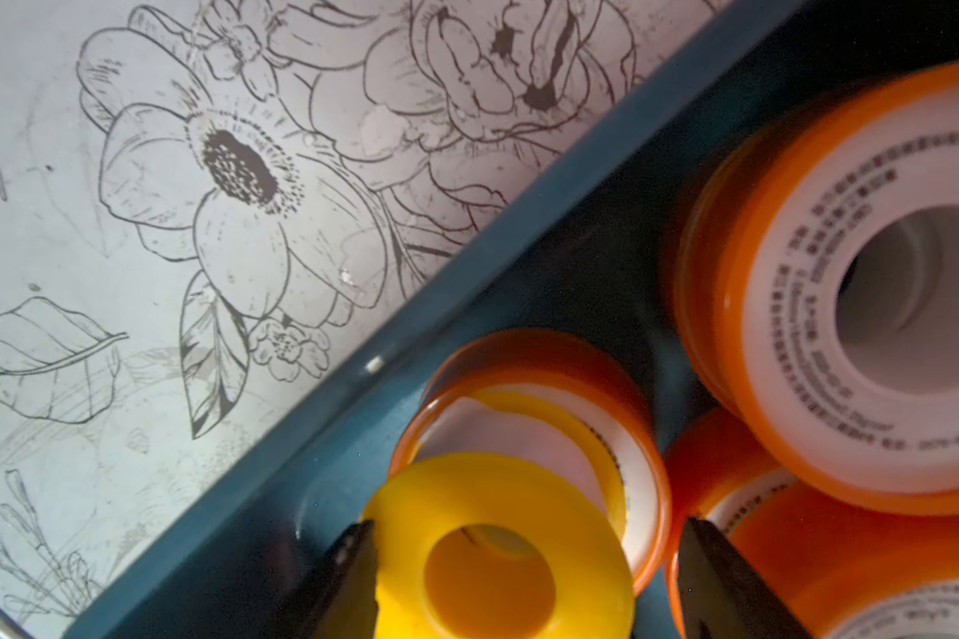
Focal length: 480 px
Tell me how far the end effector's fingertips are from the spool @ x=945, y=292. (in cm) Round it. Answer in JSON.
=> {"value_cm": 9}
